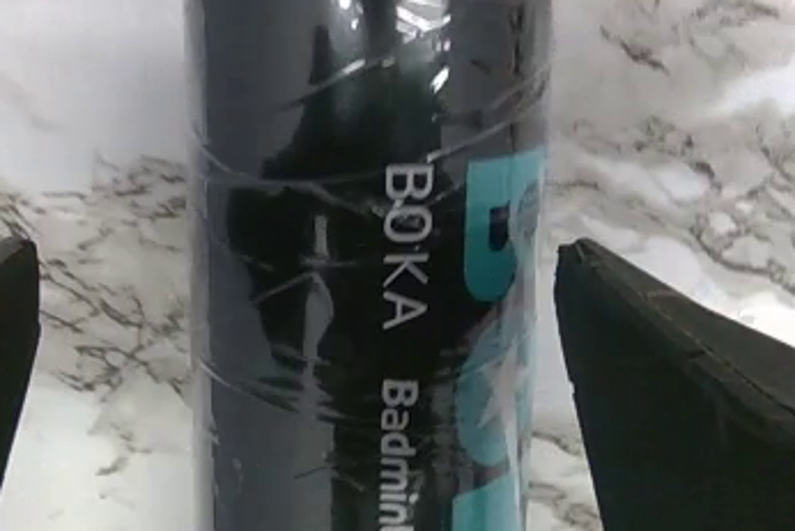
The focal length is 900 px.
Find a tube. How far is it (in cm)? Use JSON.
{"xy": [366, 44], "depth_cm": 13.0}
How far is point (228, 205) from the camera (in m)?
0.14
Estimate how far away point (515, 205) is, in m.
0.14
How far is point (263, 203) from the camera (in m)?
0.14
